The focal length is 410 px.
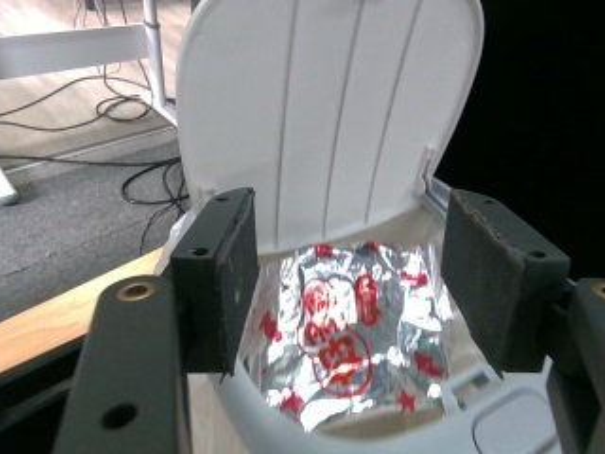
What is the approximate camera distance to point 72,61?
5.437 ft

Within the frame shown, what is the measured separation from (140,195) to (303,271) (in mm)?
1439

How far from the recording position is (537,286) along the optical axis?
77 mm

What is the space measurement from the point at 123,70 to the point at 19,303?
1.517 meters

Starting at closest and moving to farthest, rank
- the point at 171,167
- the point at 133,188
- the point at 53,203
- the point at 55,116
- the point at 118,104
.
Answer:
1. the point at 53,203
2. the point at 133,188
3. the point at 171,167
4. the point at 55,116
5. the point at 118,104

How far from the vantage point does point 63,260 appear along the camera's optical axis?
4.220 feet

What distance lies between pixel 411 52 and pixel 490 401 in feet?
0.550

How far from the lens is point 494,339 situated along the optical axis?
0.284ft

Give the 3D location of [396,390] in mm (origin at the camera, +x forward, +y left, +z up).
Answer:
(235, -55, -95)

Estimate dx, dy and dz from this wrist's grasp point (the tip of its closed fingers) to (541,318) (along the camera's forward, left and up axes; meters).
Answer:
(-0.028, -0.037, -0.023)

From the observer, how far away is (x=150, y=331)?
0.211 feet

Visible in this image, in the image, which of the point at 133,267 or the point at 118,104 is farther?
the point at 118,104

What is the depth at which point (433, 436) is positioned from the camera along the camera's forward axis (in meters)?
0.147

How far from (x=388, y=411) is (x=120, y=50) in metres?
1.921

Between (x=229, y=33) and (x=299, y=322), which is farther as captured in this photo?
(x=299, y=322)

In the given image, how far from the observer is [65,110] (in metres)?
1.892

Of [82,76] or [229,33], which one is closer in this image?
[229,33]

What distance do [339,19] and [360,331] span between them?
169 mm

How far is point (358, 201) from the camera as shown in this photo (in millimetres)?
260

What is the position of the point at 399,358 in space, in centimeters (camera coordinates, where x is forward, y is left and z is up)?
(24.6, -5.9, -8.0)

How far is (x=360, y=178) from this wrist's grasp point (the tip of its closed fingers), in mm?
145

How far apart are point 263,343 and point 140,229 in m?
1.314

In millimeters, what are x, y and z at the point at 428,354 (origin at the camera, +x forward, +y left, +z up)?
(249, -78, -79)

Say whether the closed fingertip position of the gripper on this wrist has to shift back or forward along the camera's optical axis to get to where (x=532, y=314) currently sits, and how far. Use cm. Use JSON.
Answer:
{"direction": "back", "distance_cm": 2.8}

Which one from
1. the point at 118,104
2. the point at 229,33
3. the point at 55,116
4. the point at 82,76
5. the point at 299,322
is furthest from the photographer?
the point at 82,76

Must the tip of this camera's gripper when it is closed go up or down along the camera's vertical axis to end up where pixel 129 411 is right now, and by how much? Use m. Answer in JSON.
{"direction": "down", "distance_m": 0.028}

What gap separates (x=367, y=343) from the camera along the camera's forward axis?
245 mm
